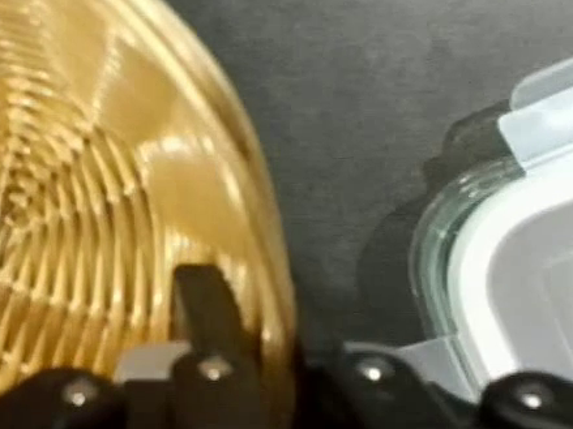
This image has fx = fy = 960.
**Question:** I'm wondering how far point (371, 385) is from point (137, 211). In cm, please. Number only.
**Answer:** 9.0

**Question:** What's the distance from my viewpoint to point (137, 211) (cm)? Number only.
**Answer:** 20.5

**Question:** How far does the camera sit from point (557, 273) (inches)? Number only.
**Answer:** 10.6

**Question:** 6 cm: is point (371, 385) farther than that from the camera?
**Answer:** Yes

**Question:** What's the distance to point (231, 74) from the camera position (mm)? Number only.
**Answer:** 322

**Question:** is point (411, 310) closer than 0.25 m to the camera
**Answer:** No

